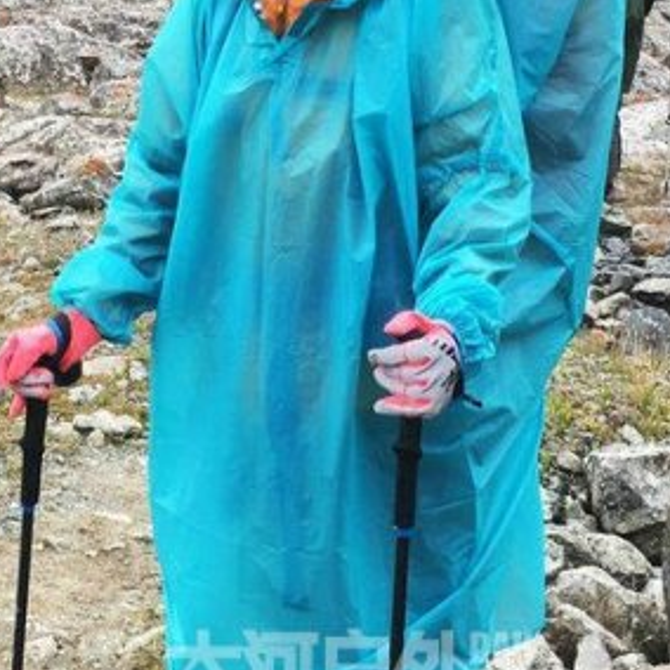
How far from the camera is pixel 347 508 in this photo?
3132 millimetres

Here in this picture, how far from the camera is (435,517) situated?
317cm

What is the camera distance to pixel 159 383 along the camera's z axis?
338 centimetres

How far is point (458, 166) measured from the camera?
3068 mm

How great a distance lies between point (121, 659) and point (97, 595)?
2.16 feet

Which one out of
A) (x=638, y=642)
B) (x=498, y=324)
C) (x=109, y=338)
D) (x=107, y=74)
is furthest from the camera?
(x=107, y=74)

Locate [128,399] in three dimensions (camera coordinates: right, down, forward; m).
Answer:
(-1.24, 0.39, 9.17)

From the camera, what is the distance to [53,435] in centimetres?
870

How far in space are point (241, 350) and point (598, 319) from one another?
355 inches

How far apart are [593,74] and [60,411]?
628 cm

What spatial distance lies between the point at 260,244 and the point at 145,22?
65.0 feet

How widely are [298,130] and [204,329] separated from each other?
1.59ft

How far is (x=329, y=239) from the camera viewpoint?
3.11 meters

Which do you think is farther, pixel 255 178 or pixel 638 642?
pixel 638 642

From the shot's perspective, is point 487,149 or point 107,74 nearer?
point 487,149

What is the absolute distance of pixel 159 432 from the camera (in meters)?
3.38

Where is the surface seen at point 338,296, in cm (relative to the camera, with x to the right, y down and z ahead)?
(1, -8, 311)

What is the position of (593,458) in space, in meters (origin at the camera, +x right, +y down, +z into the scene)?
(1.32, 0.63, 8.09)

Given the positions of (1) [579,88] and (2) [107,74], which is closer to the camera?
(1) [579,88]

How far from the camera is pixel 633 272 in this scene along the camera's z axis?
13.1 metres

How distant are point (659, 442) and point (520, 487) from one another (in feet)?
19.4

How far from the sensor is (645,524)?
7665 mm

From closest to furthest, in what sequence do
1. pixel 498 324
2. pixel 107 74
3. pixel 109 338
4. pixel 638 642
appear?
1. pixel 498 324
2. pixel 109 338
3. pixel 638 642
4. pixel 107 74
